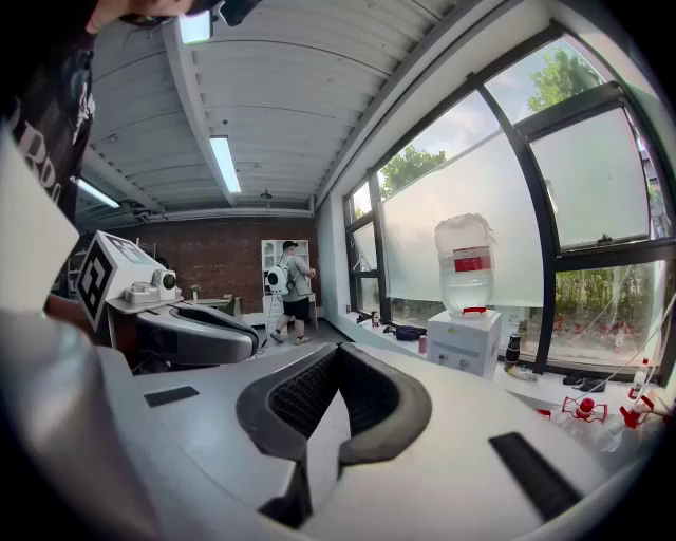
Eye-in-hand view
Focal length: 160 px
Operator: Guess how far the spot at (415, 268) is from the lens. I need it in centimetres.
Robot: roughly 161.8 cm
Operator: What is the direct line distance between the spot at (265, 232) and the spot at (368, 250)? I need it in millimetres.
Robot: roughly 2309 mm
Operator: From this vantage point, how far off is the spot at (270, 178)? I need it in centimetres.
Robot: roughly 250.3 cm
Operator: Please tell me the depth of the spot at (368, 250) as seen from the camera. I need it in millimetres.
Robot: roughly 2517 mm
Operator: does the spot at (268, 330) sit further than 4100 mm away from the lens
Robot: nope
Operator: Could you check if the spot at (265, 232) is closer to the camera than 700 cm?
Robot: yep
